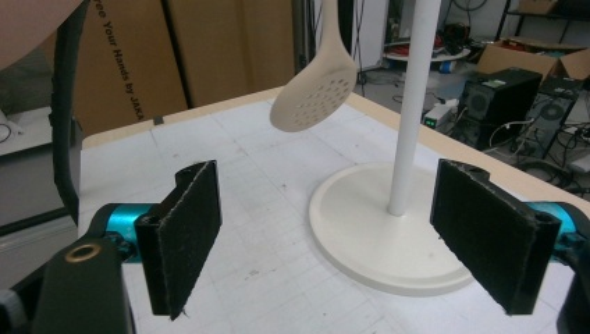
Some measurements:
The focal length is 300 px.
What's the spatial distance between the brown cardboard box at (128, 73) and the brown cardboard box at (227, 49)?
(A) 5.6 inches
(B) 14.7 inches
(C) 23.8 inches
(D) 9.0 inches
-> (C) 23.8 inches
